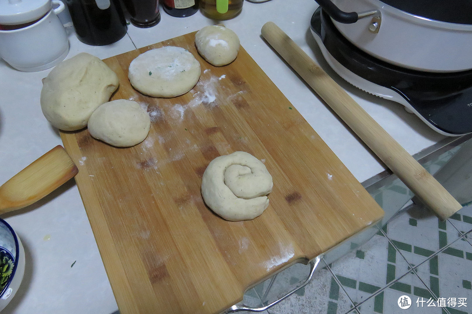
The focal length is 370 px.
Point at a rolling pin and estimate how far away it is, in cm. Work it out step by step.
Pixel: (363, 124)
Edge pixels: (264, 24), (452, 213)
Apparent span = sqrt((452 - 264)^2 + (213 - 24)^2) = 267 px
Physical span: about 35.7 cm
Distance from the camera = focal length * physical span / apparent span = 370 * 35.7 / 267 = 49.5 cm
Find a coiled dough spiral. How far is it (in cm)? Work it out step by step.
Pixel: (236, 186)
Edge pixels: (203, 173), (267, 199)
Apparent span = sqrt((267 - 203)^2 + (199 - 173)^2) = 69 px
Physical span: about 8.1 cm
Distance from the camera = focal length * physical span / apparent span = 370 * 8.1 / 69 = 43.4 cm
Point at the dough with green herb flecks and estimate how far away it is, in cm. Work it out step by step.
Pixel: (164, 71)
Edge pixels: (128, 75), (199, 69)
Apparent span = sqrt((199 - 128)^2 + (75 - 69)^2) = 71 px
Physical span: about 10.1 cm
Distance from the camera = focal length * physical span / apparent span = 370 * 10.1 / 71 = 52.6 cm
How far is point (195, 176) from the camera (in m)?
0.465
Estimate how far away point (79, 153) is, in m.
0.477
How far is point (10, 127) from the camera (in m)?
0.511
